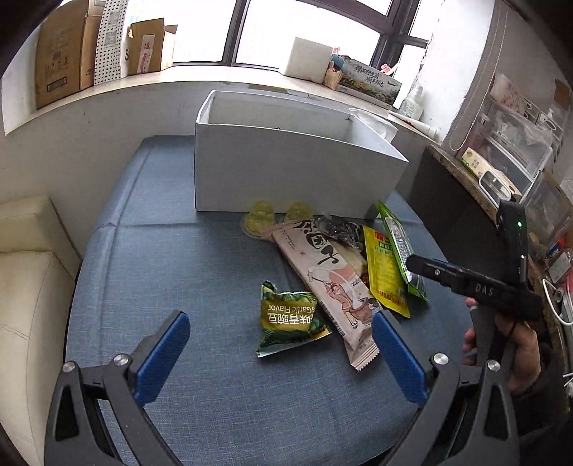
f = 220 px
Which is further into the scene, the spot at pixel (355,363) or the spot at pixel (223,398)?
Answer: spot at pixel (355,363)
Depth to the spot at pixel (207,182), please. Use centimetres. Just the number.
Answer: 24.2
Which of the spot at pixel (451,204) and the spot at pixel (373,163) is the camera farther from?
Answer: spot at pixel (451,204)
